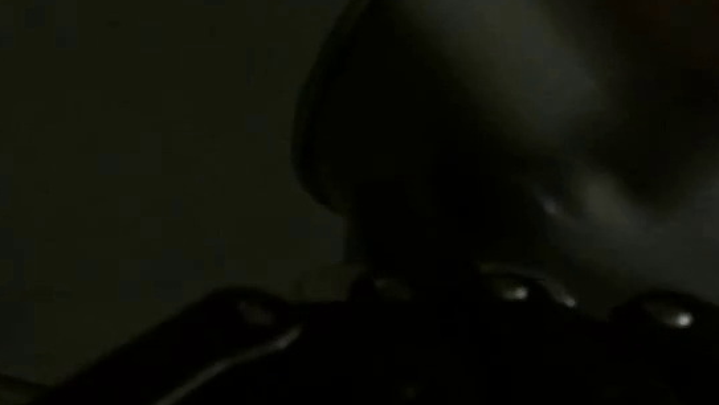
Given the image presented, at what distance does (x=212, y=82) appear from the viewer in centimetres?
79.4

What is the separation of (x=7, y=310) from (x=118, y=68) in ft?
0.70

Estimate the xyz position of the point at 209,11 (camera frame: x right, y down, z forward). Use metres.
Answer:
(-0.127, -0.162, 0.808)

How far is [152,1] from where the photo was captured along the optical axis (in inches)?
31.13

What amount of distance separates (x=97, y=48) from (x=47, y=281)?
195mm

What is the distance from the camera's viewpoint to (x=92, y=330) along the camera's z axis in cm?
71.4

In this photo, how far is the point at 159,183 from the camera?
75.7cm

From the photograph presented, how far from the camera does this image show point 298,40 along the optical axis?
2.728ft

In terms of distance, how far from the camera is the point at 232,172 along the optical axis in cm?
78.3

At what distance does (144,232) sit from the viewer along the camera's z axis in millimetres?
744

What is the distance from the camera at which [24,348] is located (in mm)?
693

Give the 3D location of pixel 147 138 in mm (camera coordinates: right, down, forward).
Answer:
(-170, -51, 762)

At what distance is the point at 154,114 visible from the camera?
0.77 m

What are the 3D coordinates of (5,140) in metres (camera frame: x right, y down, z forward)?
(-0.273, -0.047, 0.719)
